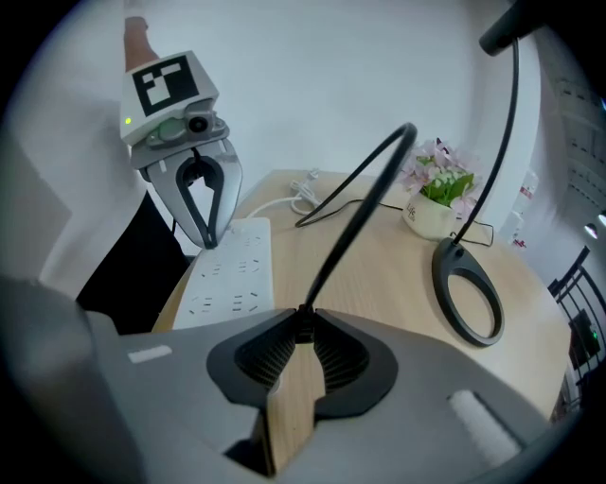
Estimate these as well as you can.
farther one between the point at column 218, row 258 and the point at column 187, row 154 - the point at column 218, row 258
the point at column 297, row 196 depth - 0.37 m
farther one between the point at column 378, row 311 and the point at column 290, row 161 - the point at column 290, row 161
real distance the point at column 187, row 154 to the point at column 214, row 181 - 0.04 m
